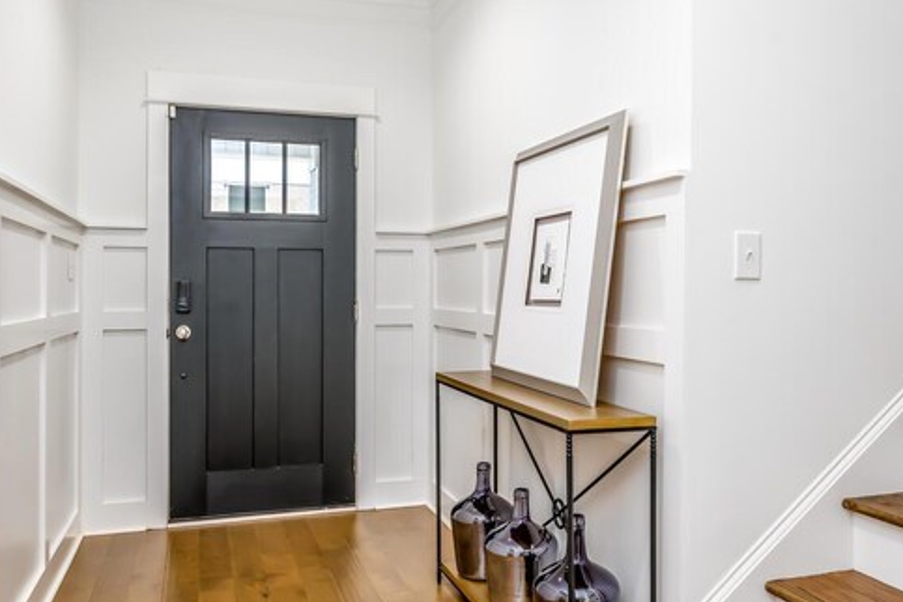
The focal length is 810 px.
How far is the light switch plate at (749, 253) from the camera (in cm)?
198.3
